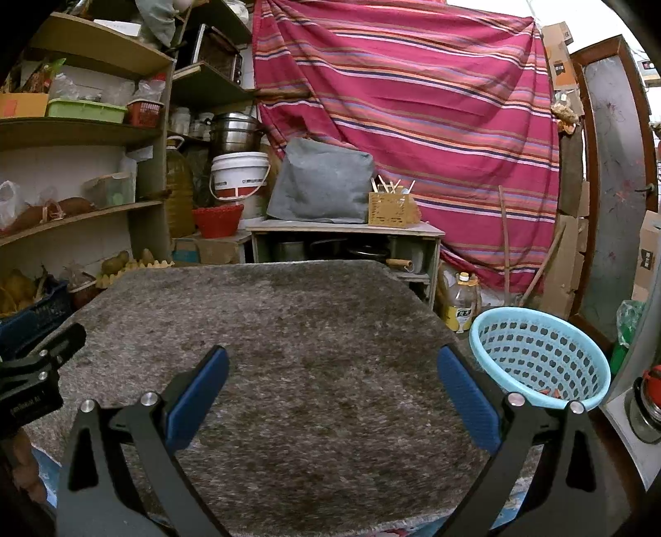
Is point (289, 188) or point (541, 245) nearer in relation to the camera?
point (289, 188)

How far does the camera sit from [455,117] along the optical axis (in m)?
1.078

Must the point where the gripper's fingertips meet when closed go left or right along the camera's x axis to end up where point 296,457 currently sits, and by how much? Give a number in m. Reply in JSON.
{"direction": "left", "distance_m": 0.029}

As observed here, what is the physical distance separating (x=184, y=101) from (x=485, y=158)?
5.527 ft

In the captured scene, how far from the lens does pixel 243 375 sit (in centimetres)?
25.5

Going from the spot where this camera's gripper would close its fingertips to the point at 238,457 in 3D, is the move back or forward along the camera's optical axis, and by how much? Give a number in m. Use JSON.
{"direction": "forward", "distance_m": 0.022}

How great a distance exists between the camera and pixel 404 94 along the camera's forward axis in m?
1.056

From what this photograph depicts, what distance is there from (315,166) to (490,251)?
1084 millimetres

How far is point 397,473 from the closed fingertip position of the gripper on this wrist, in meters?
0.124

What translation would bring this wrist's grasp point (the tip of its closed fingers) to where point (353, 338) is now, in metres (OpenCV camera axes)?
(0.028, 0.052, 0.201)

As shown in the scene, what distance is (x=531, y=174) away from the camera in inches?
43.72

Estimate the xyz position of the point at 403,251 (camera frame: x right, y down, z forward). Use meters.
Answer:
(0.305, -0.083, 1.044)

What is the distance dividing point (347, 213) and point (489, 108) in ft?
3.567

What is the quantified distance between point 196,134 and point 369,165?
974 mm

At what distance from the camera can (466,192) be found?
3.963ft

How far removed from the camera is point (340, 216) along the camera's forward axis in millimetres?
1026

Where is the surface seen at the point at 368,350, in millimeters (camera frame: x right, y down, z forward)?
(45, 98, 301)

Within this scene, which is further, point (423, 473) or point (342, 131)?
point (342, 131)

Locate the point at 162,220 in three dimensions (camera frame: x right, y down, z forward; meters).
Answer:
(-0.697, -0.210, 0.864)

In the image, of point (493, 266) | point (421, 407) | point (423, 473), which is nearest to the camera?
point (423, 473)

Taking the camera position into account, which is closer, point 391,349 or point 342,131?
point 391,349

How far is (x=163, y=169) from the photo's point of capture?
80.5 centimetres

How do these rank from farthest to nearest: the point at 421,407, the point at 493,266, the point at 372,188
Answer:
the point at 493,266, the point at 372,188, the point at 421,407

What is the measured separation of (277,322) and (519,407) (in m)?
0.350

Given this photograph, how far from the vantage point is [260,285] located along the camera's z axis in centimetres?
52.0

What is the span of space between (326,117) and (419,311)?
46.53 inches

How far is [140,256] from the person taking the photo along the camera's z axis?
3.043 ft
